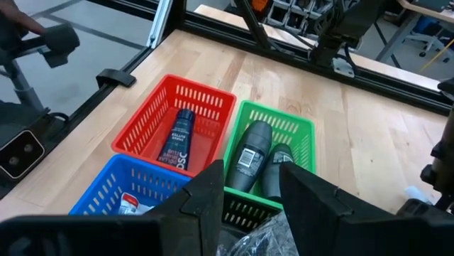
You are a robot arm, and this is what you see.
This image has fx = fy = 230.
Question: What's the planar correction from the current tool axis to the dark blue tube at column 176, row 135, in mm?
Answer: left 83 millimetres; down 64 millimetres

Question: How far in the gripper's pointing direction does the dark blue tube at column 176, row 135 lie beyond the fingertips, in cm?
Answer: approximately 19.5 centimetres

